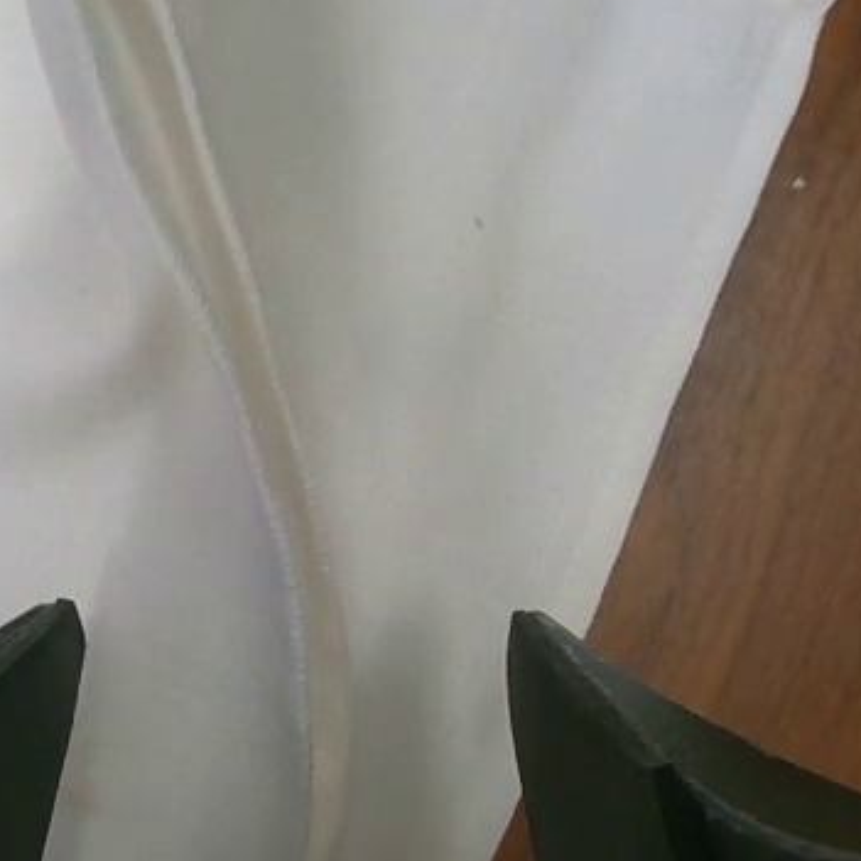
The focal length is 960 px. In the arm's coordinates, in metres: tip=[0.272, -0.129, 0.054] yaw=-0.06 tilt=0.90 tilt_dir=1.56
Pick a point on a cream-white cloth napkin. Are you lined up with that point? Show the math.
Cream-white cloth napkin: pixel (283, 359)
Where the gripper would land if lowered vertically: (312, 614)
Gap right in the picture ≈ -0.007 m
Gap up in the picture ≈ 0.050 m
Picture right, in the arm's axes = (cos(yaw), sin(yaw)) = (cos(-0.06), sin(-0.06)) = (0.998, -0.060)
Picture up, in the arm's axes = (-sin(yaw), cos(yaw)) = (0.060, 0.998)
Move = gap right × picture right + gap up × picture up = -0.007 × (0.998, -0.060) + 0.050 × (0.060, 0.998) = (-0.004, 0.050) m
New position = tip + move = (0.272, -0.129) + (-0.004, 0.050) = (0.268, -0.079) m
Length of the move = √((-0.004)² + 0.050²) = 0.050 m
Lined up (within 0.02 m)? 0.050 ≥ 0.02, so no
